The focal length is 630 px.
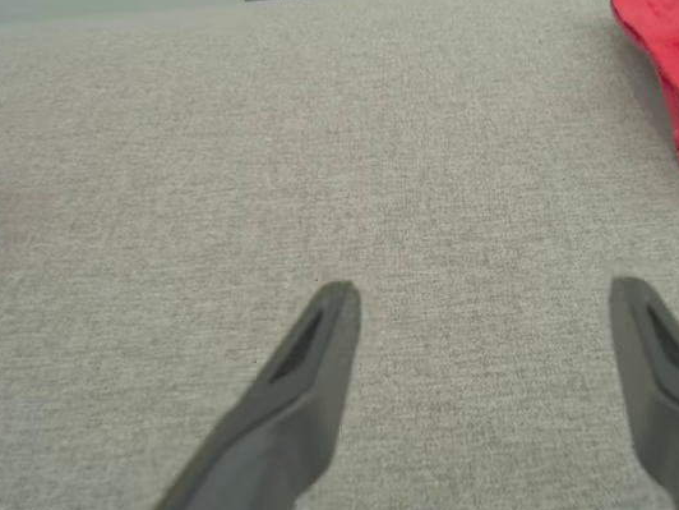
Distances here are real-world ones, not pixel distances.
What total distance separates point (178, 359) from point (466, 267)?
0.087 meters

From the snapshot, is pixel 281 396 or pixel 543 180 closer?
pixel 281 396

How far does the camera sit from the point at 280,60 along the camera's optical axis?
31.2 cm

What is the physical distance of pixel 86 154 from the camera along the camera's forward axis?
268 mm

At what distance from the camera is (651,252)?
18.6 centimetres

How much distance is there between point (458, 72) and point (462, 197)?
0.091 m

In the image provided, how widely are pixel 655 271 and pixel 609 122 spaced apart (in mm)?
83

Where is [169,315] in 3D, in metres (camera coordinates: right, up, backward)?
(-0.049, -0.018, -0.199)

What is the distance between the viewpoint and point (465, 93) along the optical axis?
0.265m

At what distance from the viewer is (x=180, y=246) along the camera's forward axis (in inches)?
8.62

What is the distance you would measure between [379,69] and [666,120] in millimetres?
129

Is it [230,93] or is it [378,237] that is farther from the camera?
[230,93]

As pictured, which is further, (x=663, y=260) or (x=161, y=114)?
(x=161, y=114)

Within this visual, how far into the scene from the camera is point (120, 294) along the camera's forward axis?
208mm

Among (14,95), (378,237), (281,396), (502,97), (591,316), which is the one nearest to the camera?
(281,396)

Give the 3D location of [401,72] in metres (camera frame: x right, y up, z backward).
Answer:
(0.028, 0.083, -0.287)

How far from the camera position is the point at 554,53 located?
284 millimetres

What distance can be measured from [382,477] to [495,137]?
0.462ft

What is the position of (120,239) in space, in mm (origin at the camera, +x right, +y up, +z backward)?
(-72, 5, -226)

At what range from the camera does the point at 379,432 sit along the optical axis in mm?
161

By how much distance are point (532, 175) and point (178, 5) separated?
61.7cm

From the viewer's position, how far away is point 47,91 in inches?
12.50

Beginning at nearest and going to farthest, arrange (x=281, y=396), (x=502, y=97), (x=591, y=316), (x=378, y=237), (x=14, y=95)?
(x=281, y=396), (x=591, y=316), (x=378, y=237), (x=502, y=97), (x=14, y=95)
